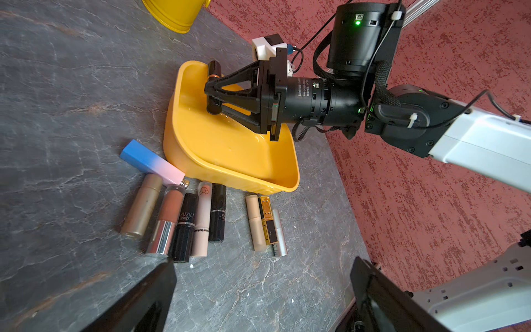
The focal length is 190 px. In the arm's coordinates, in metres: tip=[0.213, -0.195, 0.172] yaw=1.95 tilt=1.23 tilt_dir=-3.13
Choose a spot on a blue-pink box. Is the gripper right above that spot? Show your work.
Blue-pink box: pixel (152, 162)
Where the gripper would land: (148, 286)
Offset right in the image ≈ -0.040 m (measured in the arm's xy plane; from this camera angle, the point appears right of the landing spot)
Offset up in the image ≈ 0.116 m
Image right, in the arm's axes = (cos(yaw), sin(yaw)) = (cos(1.95), sin(1.95)) = (-0.370, 0.929)
Image up, in the arm's axes = (-sin(yaw), cos(yaw)) = (-0.929, -0.370)
Move = offset right × image right + offset up × image up = -0.040 × (-0.370, 0.929) + 0.116 × (-0.929, -0.370) = (-0.093, -0.080) m
New position = tip + move = (0.213, -0.195) + (-0.093, -0.080) = (0.120, -0.275) m
Distance to move = √((-0.093)² + (-0.080)²) = 0.123 m
Lined up (within 0.02 m)? 0.123 ≥ 0.02, so no
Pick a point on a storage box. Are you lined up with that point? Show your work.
Storage box: pixel (230, 149)
Where the gripper would land: (148, 286)
Offset right in the image ≈ 0.073 m
Offset up in the image ≈ 0.205 m
Image right, in the arm's axes = (cos(yaw), sin(yaw)) = (cos(1.95), sin(1.95)) = (-0.370, 0.929)
Image up, in the arm's axes = (-sin(yaw), cos(yaw)) = (-0.929, -0.370)
Move = offset right × image right + offset up × image up = 0.073 × (-0.370, 0.929) + 0.205 × (-0.929, -0.370) = (-0.217, -0.008) m
New position = tip + move = (0.213, -0.195) + (-0.217, -0.008) = (-0.004, -0.203) m
Distance to move = √((-0.217)² + (-0.008)²) = 0.217 m
Lined up (within 0.02 m)? 0.217 ≥ 0.02, so no
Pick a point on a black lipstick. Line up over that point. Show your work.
Black lipstick: pixel (214, 72)
Where the gripper would land: (148, 286)
Offset right in the image ≈ -0.020 m (measured in the arm's xy plane; from this camera angle, the point appears right of the landing spot)
Offset up in the image ≈ 0.238 m
Image right, in the arm's axes = (cos(yaw), sin(yaw)) = (cos(1.95), sin(1.95)) = (-0.370, 0.929)
Image up, in the arm's axes = (-sin(yaw), cos(yaw)) = (-0.929, -0.370)
Move = offset right × image right + offset up × image up = -0.020 × (-0.370, 0.929) + 0.238 × (-0.929, -0.370) = (-0.214, -0.107) m
New position = tip + move = (0.213, -0.195) + (-0.214, -0.107) = (-0.001, -0.302) m
Distance to move = √((-0.214)² + (-0.107)²) = 0.239 m
Lined up to begin with (within 0.02 m)? 0.239 ≥ 0.02, so no
